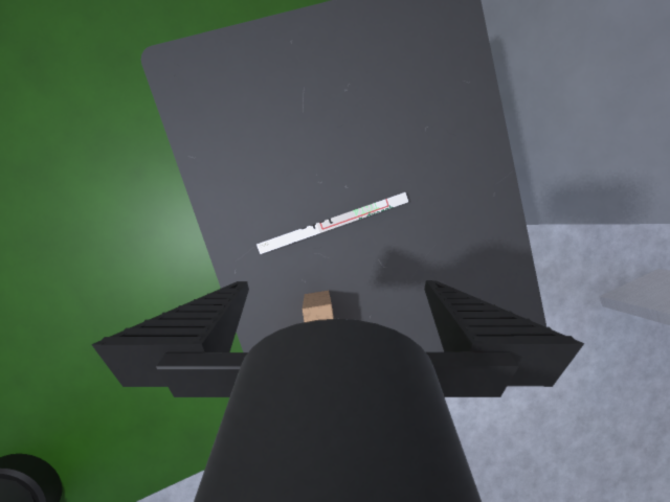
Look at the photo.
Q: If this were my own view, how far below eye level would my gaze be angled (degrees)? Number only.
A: 83
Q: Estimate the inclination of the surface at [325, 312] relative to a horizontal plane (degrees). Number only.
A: 1
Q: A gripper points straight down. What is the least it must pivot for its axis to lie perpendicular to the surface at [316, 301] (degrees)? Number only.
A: 89
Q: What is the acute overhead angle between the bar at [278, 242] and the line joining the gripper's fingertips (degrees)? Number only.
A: 19
